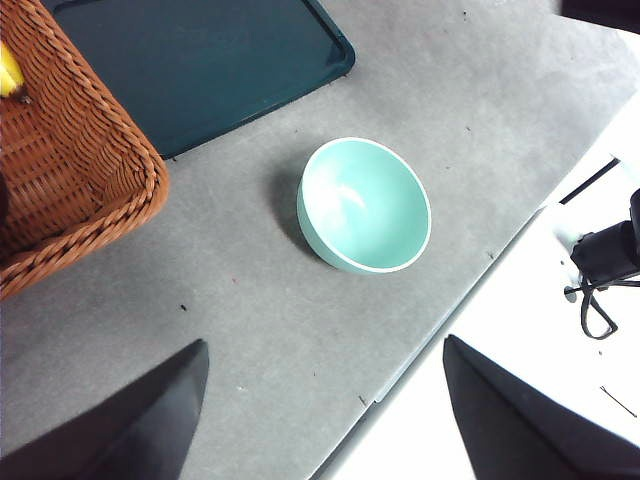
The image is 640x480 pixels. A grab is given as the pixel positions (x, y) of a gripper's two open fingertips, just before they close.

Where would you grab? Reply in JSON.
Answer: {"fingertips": [[360, 222], [406, 276]]}

